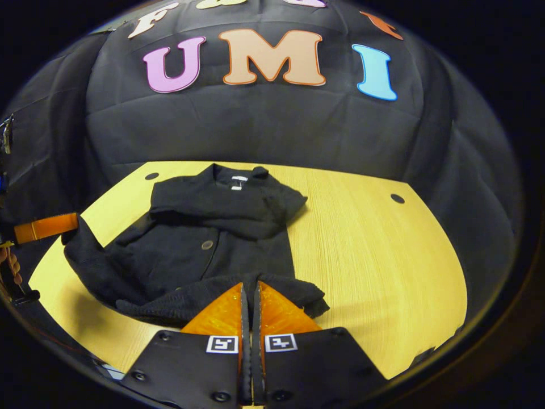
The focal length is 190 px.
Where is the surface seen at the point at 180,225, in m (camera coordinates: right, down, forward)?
(-0.169, 0.041, 0.314)

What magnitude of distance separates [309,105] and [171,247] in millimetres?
635

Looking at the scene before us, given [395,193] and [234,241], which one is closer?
[234,241]

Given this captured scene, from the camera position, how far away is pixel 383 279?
255 millimetres

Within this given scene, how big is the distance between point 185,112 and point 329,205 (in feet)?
2.058

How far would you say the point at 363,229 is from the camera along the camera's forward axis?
0.365 m

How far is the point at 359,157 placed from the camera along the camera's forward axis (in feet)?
2.122

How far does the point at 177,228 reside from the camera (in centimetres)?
30.7

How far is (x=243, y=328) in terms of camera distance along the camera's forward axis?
0.252 ft

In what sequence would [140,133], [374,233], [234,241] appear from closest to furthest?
1. [234,241]
2. [374,233]
3. [140,133]

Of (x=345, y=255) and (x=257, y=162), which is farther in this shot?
(x=257, y=162)

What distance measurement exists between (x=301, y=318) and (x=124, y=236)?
0.346 metres

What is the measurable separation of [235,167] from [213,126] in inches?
8.25

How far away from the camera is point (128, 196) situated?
0.410 meters

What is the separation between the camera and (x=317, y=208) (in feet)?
1.357

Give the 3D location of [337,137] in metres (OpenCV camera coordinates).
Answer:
(0.243, -0.277, 0.618)

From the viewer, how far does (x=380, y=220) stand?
1.302 ft
